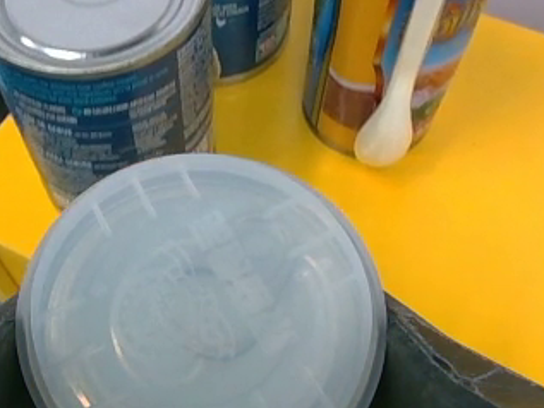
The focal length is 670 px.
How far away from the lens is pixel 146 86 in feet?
0.735

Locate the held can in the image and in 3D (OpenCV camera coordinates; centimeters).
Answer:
(198,307), at (-1.3, 1.8, 11.4)

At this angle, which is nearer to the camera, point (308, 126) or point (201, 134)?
point (201, 134)

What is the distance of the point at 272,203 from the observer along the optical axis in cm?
12.7

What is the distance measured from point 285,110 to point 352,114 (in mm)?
50

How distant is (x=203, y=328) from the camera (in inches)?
4.42

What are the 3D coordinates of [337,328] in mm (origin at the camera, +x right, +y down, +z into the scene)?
(11, 21, 115)

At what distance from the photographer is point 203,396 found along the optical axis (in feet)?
0.351

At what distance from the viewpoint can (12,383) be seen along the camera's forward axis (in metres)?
0.108

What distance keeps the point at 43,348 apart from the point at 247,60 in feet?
0.820

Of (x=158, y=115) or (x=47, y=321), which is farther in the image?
(x=158, y=115)

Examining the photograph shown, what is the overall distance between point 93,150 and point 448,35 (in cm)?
14.1

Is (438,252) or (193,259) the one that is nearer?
(193,259)

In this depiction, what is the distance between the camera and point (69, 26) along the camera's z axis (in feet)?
0.720

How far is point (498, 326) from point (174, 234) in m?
0.207

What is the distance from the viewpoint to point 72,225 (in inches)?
4.76

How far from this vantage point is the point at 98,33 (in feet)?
0.718

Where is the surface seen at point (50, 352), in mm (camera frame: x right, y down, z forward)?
(-37, 25, 109)
